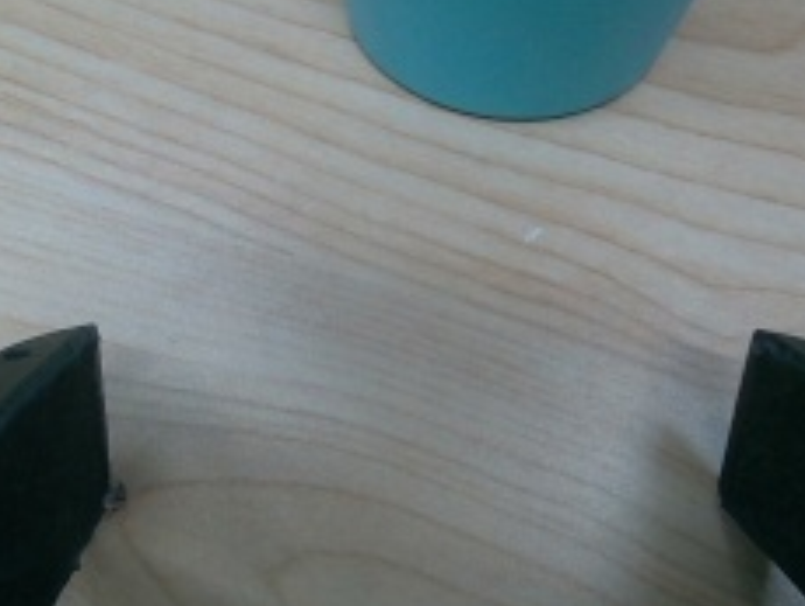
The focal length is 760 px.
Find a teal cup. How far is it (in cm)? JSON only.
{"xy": [516, 12], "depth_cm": 10.8}
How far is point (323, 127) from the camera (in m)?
0.13
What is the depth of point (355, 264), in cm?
11.6
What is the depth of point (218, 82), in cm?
13.4
